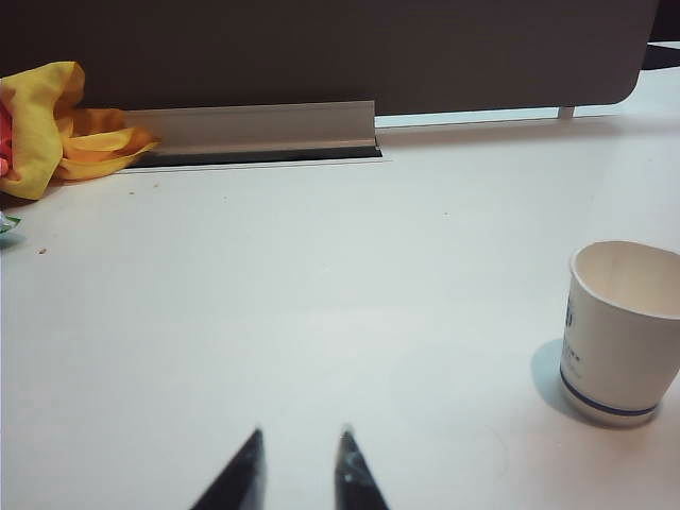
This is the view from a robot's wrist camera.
The distance separating the cup seen at (619, 363) from the fingertips is 21 cm.
